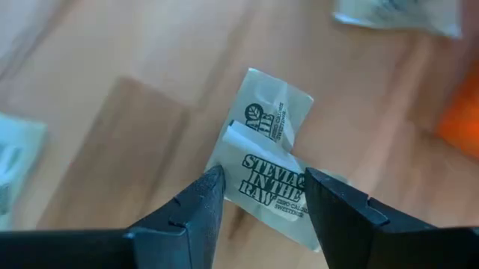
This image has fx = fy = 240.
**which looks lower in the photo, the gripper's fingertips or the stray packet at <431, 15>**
In the photo, the gripper's fingertips appear lower than the stray packet at <431, 15>.

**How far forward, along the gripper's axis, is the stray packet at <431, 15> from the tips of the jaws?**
The stray packet at <431, 15>: 4.3 centimetres.

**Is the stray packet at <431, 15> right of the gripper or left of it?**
Right, I think.

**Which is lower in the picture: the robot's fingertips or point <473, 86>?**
The robot's fingertips are lower in the picture.

